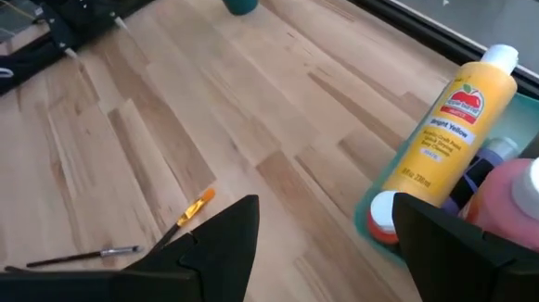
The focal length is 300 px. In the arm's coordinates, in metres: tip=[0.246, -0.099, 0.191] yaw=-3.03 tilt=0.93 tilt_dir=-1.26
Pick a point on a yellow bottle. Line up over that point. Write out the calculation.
Yellow bottle: at (455, 125)
Where the gripper would land: (370, 282)
Gap right in the picture ≈ 0.084 m
Gap up in the picture ≈ 0.102 m
Picture right, in the arm's axes = (cos(yaw), sin(yaw)) = (cos(-3.03), sin(-3.03)) = (-0.994, -0.111)
Picture up, in the arm's axes = (-sin(yaw), cos(yaw)) = (0.111, -0.994)
Move = gap right × picture right + gap up × picture up = 0.084 × (-0.994, -0.111) + 0.102 × (0.111, -0.994) = (-0.072, -0.111) m
Goal = tip + move = (0.246, -0.099) + (-0.072, -0.111) = (0.174, -0.210) m
Distance to move = √((-0.072)² + (-0.111)²) = 0.132 m
Lined up before the move (within 0.02 m)? 0.132 ≥ 0.02, so no
